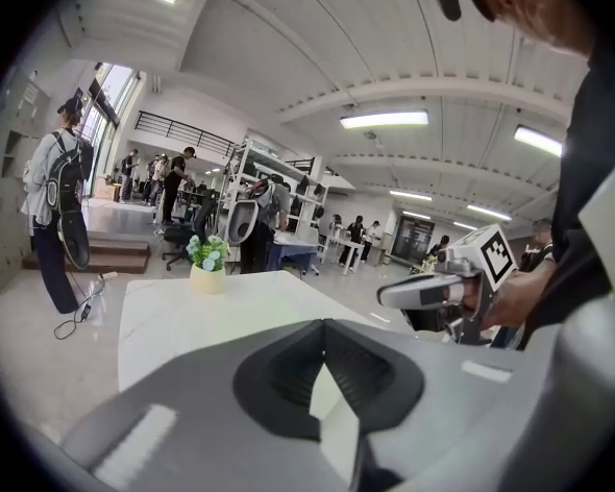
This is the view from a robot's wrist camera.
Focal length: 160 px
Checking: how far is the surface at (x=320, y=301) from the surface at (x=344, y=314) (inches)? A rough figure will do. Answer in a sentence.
A straight line from the surface at (x=320, y=301) to the surface at (x=344, y=314) would be 4 in long.
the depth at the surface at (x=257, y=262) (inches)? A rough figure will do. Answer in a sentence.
The surface at (x=257, y=262) is at a depth of 67 in.
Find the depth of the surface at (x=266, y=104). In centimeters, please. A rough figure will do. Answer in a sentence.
The estimated depth of the surface at (x=266, y=104) from the camera is 226 cm.
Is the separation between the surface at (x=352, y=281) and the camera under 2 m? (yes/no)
no
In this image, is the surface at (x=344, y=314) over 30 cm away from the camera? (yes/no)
yes
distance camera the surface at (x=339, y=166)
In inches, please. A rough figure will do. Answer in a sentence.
The surface at (x=339, y=166) sits 167 in from the camera.
